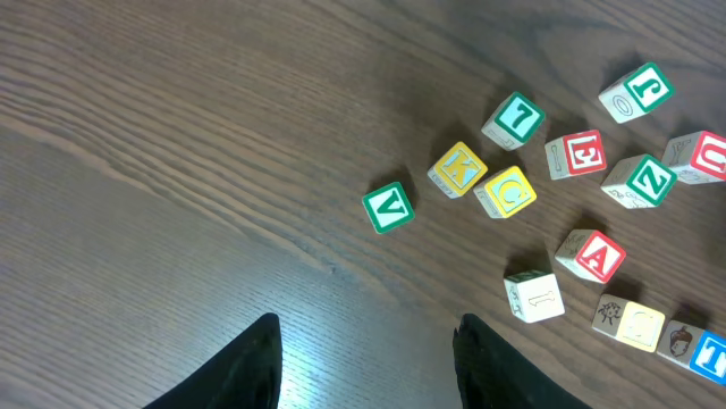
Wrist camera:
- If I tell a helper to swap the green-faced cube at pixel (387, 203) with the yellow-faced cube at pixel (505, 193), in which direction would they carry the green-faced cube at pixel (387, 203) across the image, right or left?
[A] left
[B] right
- B
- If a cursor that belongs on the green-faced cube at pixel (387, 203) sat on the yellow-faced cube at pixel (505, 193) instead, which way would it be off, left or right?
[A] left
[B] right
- B
